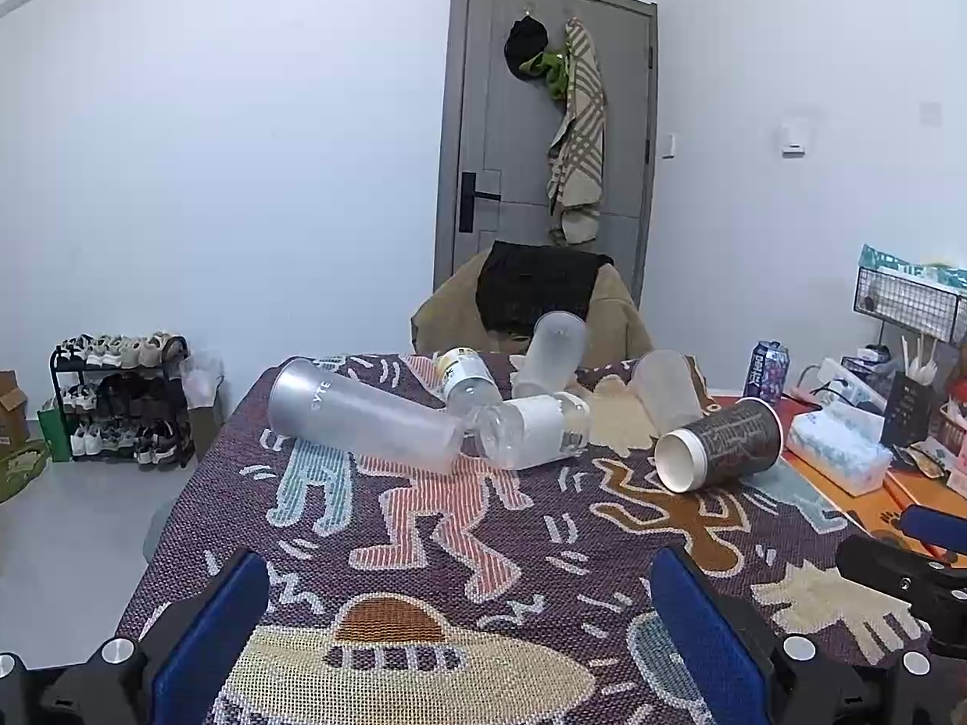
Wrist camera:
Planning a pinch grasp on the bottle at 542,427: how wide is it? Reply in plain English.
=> Around 6.6 cm across.
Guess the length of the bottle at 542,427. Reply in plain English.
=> It's about 11.8 cm long.
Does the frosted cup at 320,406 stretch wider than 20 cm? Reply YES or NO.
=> NO
